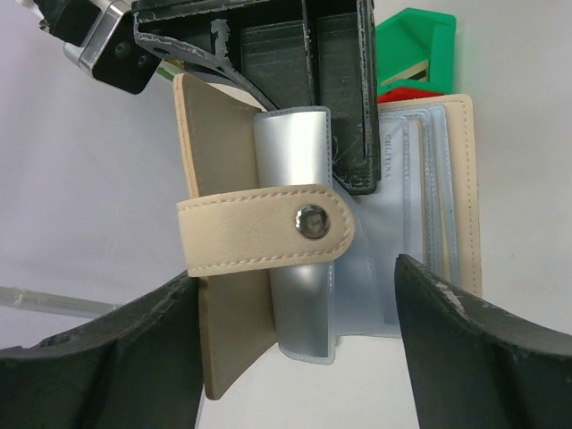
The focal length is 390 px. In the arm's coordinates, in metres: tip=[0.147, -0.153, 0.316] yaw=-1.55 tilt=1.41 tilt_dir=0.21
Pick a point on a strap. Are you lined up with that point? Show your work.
Strap: pixel (243, 236)
Where the gripper would land if it went straight down: (337, 272)
Gap right in the image ≈ 0.022 m, ignoring height (the point only appears left of the landing spot because of the viewpoint)
Gap up in the image ≈ -0.006 m, ignoring height (the point only appears above the landing spot because of the viewpoint)
Image right, in the arm's axes = (cos(yaw), sin(yaw)) = (cos(-1.55), sin(-1.55)) = (0.021, -1.000)
Image up, in the arm's axes = (-sin(yaw), cos(yaw)) = (1.000, 0.021)
Move = gap right × image right + gap up × image up = 0.022 × (0.021, -1.000) + (-0.006) × (1.000, 0.021) = (-0.006, -0.022) m
Target = tip + move = (0.147, -0.153) + (-0.006, -0.022) = (0.141, -0.175) m
Length of the move = √((-0.006)² + (-0.022)²) = 0.023 m
Lined up (within 0.02 m)? 0.023 ≥ 0.02, so no
